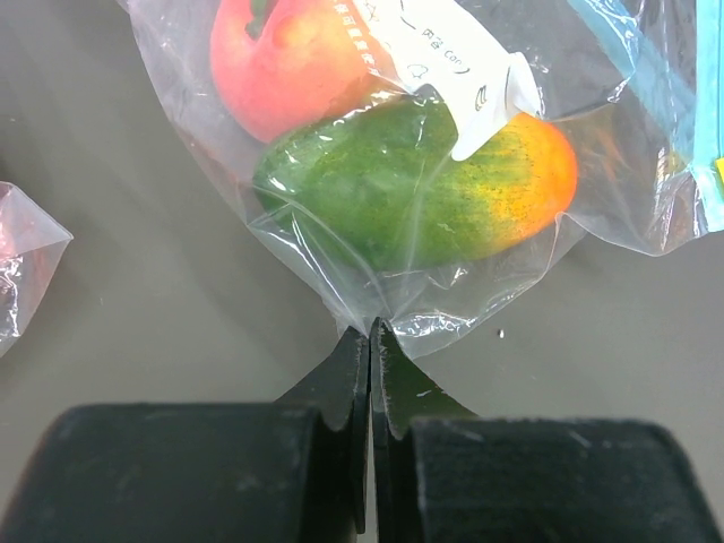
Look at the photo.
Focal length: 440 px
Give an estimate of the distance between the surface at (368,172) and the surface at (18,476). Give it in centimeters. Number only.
17.5
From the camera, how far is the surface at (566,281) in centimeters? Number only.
19.0
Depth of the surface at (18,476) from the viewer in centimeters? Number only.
16.7
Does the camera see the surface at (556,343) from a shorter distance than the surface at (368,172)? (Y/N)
N
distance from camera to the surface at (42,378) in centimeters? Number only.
17.8
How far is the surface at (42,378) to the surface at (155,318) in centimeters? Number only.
5.0
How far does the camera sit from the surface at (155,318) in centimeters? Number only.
18.6
